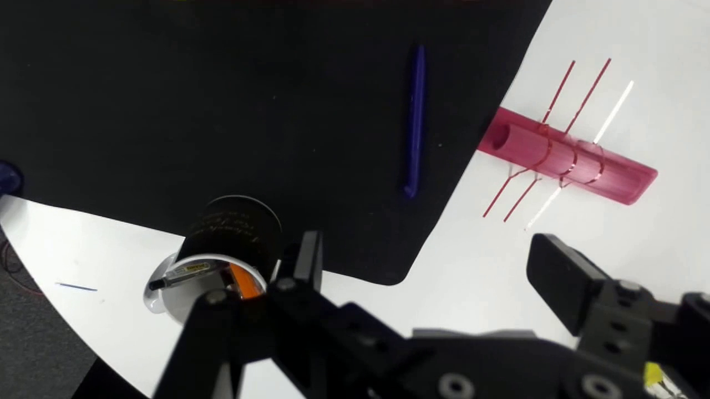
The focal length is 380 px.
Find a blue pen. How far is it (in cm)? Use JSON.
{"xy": [417, 67], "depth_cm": 32.2}
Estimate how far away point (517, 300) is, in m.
0.464
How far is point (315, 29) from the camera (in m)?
0.306
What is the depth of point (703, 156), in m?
0.379
